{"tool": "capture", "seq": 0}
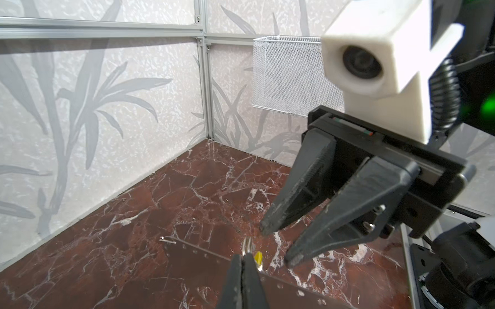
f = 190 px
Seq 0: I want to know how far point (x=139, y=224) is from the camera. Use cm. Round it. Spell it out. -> Forty-six centimetres
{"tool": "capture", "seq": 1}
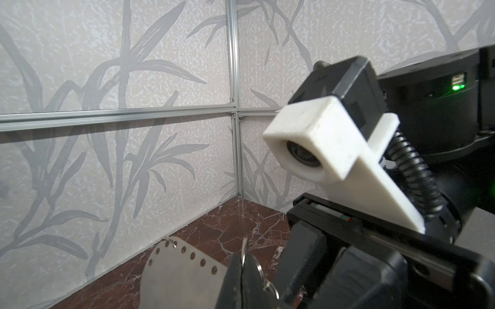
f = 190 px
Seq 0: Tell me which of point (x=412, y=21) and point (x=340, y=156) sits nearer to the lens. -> Point (x=412, y=21)
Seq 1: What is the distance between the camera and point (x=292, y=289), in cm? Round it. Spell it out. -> Ten centimetres
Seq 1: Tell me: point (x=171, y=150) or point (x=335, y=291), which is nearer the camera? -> Point (x=335, y=291)
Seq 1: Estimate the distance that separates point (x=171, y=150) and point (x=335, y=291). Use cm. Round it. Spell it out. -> Sixty-five centimetres
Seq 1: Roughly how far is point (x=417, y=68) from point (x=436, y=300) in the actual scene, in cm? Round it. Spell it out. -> Twelve centimetres
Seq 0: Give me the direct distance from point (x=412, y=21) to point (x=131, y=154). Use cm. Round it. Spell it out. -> Sixty-seven centimetres
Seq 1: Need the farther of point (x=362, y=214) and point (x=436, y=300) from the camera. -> Point (x=362, y=214)
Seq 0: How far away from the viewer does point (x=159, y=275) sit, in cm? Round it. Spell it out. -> Thirty-six centimetres
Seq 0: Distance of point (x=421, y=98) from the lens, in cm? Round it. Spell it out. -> Ten centimetres
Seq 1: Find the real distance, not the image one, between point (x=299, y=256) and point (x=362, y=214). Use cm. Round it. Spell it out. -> Five centimetres
